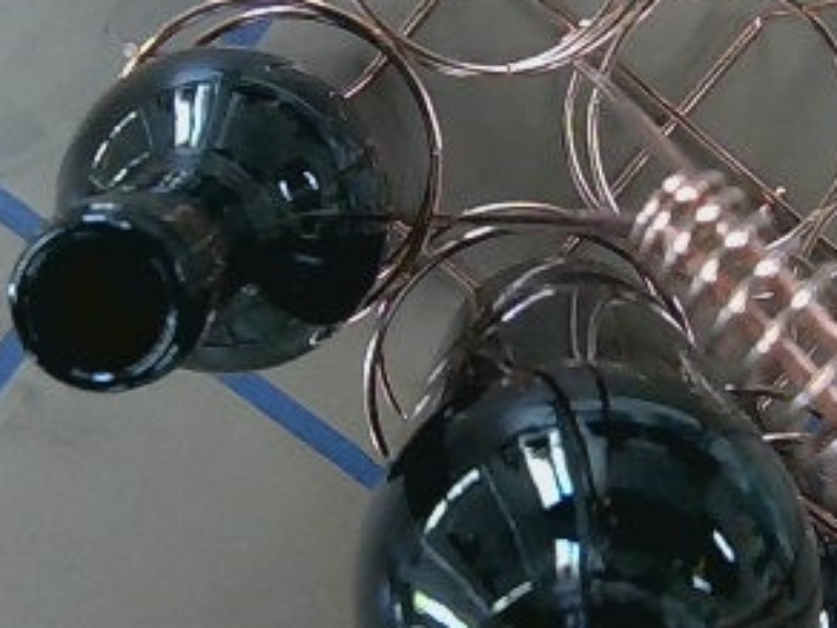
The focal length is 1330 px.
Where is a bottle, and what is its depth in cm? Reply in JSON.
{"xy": [216, 239], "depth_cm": 21.7}
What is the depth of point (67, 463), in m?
0.460
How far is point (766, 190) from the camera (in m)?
0.454
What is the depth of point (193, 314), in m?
0.200
